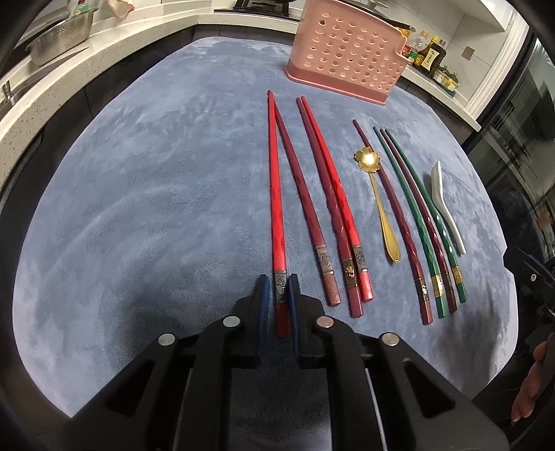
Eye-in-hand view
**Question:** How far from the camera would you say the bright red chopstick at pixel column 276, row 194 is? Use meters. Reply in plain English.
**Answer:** The bright red chopstick at pixel column 276, row 194 is at a depth of 0.152 m.

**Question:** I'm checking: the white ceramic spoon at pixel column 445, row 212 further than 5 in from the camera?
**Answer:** Yes

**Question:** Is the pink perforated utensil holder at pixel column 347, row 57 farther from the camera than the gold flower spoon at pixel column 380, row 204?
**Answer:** Yes

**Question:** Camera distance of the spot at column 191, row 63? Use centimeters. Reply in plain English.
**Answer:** From where the picture was taken, the spot at column 191, row 63 is about 24.7 cm away.

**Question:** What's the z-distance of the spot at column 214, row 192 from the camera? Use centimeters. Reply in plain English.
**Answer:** The camera is separated from the spot at column 214, row 192 by 14.3 cm.

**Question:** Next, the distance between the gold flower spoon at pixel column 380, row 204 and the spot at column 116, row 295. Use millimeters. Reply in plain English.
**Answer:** The 3D distance between the gold flower spoon at pixel column 380, row 204 and the spot at column 116, row 295 comes to 214 mm.

